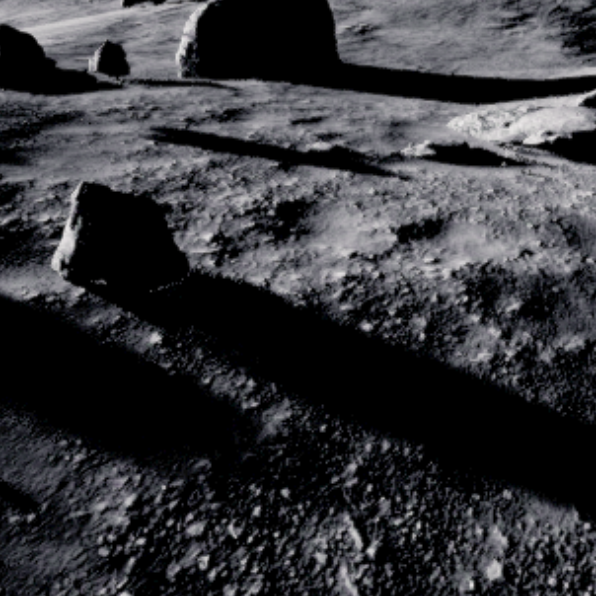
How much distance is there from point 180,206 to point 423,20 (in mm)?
17291

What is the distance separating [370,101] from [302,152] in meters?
3.76

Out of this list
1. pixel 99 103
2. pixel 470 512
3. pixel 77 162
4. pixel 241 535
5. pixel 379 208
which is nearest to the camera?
pixel 241 535

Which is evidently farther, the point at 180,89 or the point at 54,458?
the point at 180,89

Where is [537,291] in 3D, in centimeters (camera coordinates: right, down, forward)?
(148, -2, 395)

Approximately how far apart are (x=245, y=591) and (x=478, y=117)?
743 centimetres

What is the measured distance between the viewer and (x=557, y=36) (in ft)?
57.8

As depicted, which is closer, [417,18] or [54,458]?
[54,458]

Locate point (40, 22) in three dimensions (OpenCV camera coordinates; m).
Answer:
(-16.95, -17.64, 44.56)

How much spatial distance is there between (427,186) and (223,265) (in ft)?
8.65

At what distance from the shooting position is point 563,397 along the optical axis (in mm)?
3152

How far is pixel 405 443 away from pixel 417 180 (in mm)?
3757

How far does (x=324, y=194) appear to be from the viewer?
5540mm

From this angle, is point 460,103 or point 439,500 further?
point 460,103

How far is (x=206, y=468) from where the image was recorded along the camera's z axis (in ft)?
8.49

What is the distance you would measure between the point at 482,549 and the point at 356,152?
17.4 feet

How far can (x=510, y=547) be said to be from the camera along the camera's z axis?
238cm

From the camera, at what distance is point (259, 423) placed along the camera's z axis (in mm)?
2831

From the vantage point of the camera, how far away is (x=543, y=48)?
16291 mm

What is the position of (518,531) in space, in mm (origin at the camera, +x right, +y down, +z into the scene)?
(891, 953, 2449)

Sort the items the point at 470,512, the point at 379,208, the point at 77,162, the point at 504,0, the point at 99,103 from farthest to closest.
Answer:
1. the point at 504,0
2. the point at 99,103
3. the point at 77,162
4. the point at 379,208
5. the point at 470,512

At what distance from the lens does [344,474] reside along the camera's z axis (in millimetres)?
2621

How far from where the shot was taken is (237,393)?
9.78 ft
